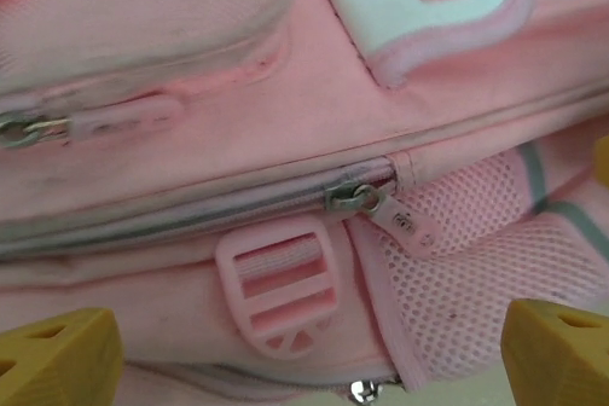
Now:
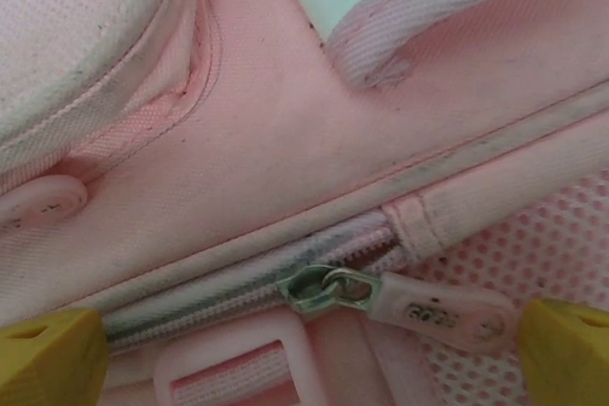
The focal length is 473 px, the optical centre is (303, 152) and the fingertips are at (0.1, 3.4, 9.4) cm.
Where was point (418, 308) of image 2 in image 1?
[401, 217]
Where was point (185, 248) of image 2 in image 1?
[266, 162]
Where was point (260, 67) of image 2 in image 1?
[320, 61]
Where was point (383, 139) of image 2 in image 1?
[391, 117]
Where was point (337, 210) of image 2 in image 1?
[363, 153]
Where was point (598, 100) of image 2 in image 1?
[494, 119]
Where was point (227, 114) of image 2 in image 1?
[296, 83]
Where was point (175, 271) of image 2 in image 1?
[258, 176]
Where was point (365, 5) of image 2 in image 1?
[400, 40]
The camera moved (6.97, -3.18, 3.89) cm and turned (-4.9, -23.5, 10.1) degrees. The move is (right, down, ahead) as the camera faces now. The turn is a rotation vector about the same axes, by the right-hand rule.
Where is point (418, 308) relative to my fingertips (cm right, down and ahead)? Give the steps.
Match in image 1: (401, 217)
Lens distortion: small
Corrected for the turn = (401, 217) rotated by (4.9, 23.5, -10.1) degrees = (643, 144)
Disparity in x = 643 - 418 = 225 px
Pixels from centre = 643 - 303 = 340 px
Depth = (focal length × move right - pixels from centre × move ahead) / disparity = (473 × 6.97 - 340 × 3.89) / 225 = (3296.81 - 1322.6) / 225 = 1974.21 / 225 = 8.8 cm
Right of the camera = (x - centre x) × depth / focal length = (418 - 303) × 8.8 / 473 = 2.1 cm
Down from the camera = (y - centre y) × depth / focal length = (308 - 152) × 8.8 / 473 = 2.9 cm
From the fingertips = (right, down, depth) - fingertips = (2.1, 2.9, 8.8) - (0.1, 3.4, 9.4) = (2.0, -0.5, -0.6) cm
Between the fingers? maybe
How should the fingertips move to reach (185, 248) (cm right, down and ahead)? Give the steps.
Match in image 1: (266, 162)
Lens distortion: small
Corrected for the turn = (266, 162) rotated by (4.9, 23.5, -10.1) degrees = (464, 109)
Disparity in x = 464 - 185 = 279 px
Pixels from centre = 464 - 303 = 161 px
Depth = (focal length × move right - pixels from centre × move ahead) / disparity = (473 × 6.97 - 161 × 3.89) / 279 = (3296.81 - 626.29) / 279 = 2670.52 / 279 = 9.6 cm
Right of the camera = (x - centre x) × depth / focal length = (185 - 303) × 9.6 / 473 = -2.4 cm
Down from the camera = (y - centre y) × depth / focal length = (248 - 152) × 9.6 / 473 = 1.9 cm
From the fingertips = (right, down, depth) - fingertips = (-2.4, 1.9, 9.6) - (0.1, 3.4, 9.4) = (-2.5, -1.5, 0.2) cm
Between the fingers? maybe
